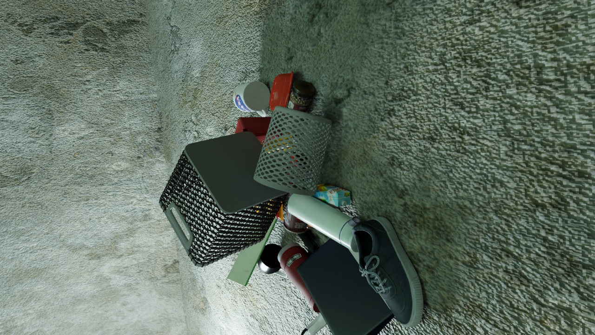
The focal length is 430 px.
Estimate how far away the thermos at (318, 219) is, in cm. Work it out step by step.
Opposite edges: (287, 204), (356, 246)
Actual span parallel to the image plane ~ 19.3 cm
Span in pixels = sqrt((356 - 287)**2 + (246 - 204)**2) = 81 px
Depth = focal length * actual span / span in pixels = 430 * 19.3 / 81 = 102.5 cm
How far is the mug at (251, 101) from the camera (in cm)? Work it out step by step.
Opposite edges: (232, 97), (270, 97)
Actual span parallel to the image plane ~ 11.7 cm
Span in pixels = 270 - 232 = 38 px
Depth = focal length * actual span / span in pixels = 430 * 11.7 / 38 = 132.4 cm
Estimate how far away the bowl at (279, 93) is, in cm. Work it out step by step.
Opposite edges: (280, 74), (272, 111)
Actual span parallel to the image plane ~ 10.3 cm
Span in pixels = sqrt((280 - 272)**2 + (111 - 74)**2) = 38 px
Depth = focal length * actual span / span in pixels = 430 * 10.3 / 38 = 116.6 cm
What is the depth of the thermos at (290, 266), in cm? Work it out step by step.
Opposite edges: (278, 252), (319, 312)
Actual span parallel to the image plane ~ 19.9 cm
Span in pixels = sqrt((319 - 278)**2 + (312 - 252)**2) = 73 px
Depth = focal length * actual span / span in pixels = 430 * 19.9 / 73 = 117.2 cm
